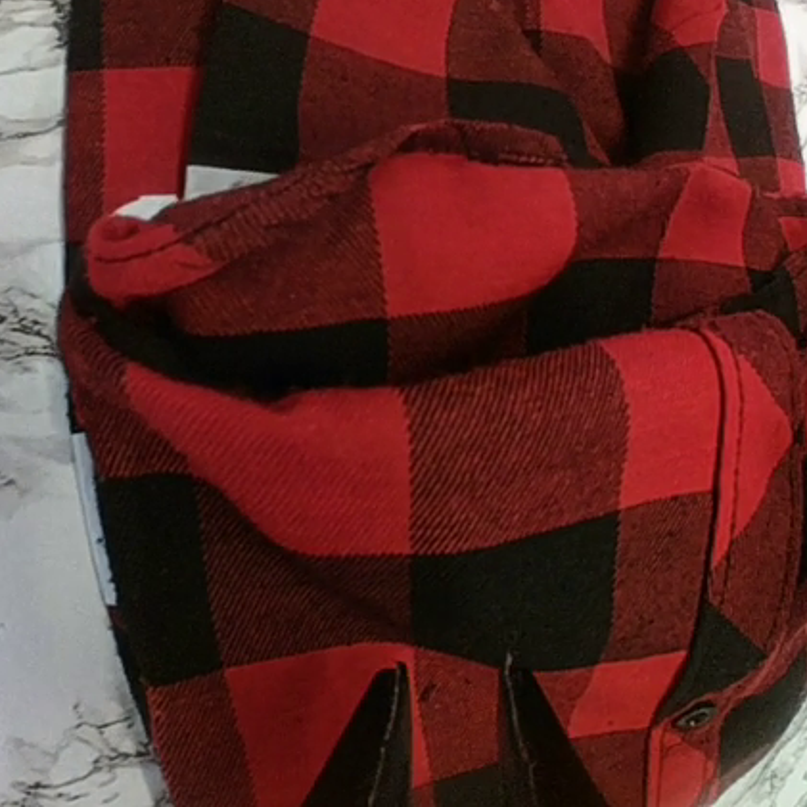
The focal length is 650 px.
Tell me the along-axis distance from the gripper's tips to the cloth located at (528, 380). No need to be exact.
Answer:
approx. 26 mm
Up or down, going by the wrist camera, to point the end effector at the cloth located at (528, 380)?
Answer:
up
left or right for the cloth located at (528, 380)
Answer:
right
